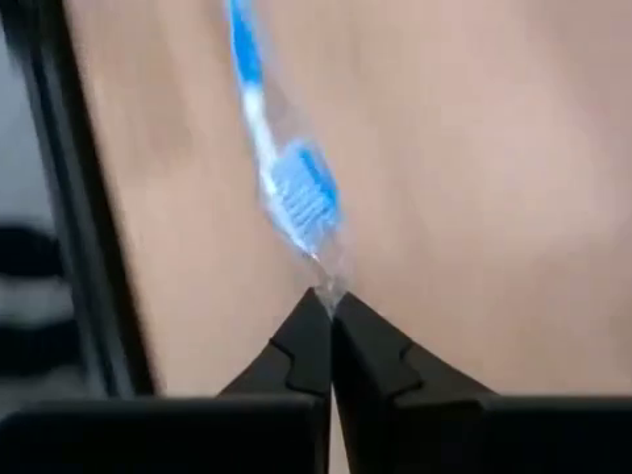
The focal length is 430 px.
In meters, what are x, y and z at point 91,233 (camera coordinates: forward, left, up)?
(0.179, 0.097, 0.001)

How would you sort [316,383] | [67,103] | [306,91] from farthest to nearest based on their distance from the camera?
[67,103] > [306,91] > [316,383]

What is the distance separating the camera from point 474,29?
0.155 m

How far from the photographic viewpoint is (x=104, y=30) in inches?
7.48

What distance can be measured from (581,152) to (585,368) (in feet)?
0.228

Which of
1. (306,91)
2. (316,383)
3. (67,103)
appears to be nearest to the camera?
(316,383)

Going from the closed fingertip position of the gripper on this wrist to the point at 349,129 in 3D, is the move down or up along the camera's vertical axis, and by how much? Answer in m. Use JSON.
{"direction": "up", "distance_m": 0.058}

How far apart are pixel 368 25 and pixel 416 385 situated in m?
0.144

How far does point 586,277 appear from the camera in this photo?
0.463 feet

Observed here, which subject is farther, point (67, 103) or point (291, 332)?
point (67, 103)

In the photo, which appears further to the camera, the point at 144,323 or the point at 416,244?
the point at 144,323

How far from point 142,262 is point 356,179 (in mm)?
95

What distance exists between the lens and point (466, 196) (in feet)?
0.494

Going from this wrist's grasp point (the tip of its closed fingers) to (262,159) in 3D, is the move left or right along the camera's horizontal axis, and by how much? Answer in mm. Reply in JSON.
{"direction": "left", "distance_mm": 25}

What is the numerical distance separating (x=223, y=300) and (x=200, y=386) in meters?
0.035

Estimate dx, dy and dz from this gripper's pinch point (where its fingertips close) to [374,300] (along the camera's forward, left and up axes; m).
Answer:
(0.045, -0.017, -0.005)

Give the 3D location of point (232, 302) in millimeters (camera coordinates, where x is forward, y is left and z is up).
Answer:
(166, 33, -25)

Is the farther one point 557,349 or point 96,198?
point 96,198

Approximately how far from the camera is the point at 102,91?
18.8 cm

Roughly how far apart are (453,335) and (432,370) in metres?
0.088

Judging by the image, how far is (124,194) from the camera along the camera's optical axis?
0.181m

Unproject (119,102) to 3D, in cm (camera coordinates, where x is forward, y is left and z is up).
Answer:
(18.5, 8.8, 6.0)

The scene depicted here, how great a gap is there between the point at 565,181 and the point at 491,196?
0.076 ft

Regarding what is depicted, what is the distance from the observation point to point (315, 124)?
0.164 m

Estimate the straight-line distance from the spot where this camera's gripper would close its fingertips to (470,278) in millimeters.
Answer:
62

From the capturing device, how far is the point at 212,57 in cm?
17.7

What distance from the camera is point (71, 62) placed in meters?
0.192
